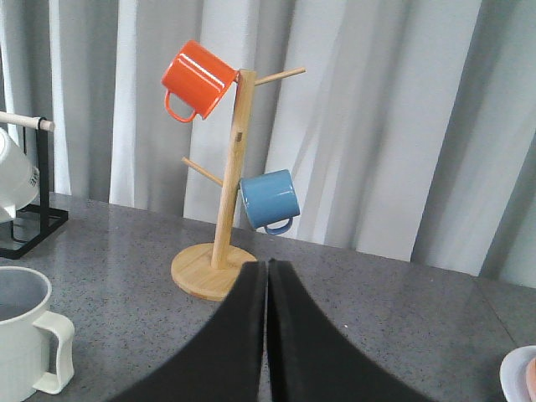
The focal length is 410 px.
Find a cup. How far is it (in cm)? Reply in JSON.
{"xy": [269, 194], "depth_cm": 53.5}
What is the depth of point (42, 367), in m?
0.378
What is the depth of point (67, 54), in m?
0.650
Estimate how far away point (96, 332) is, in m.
0.460
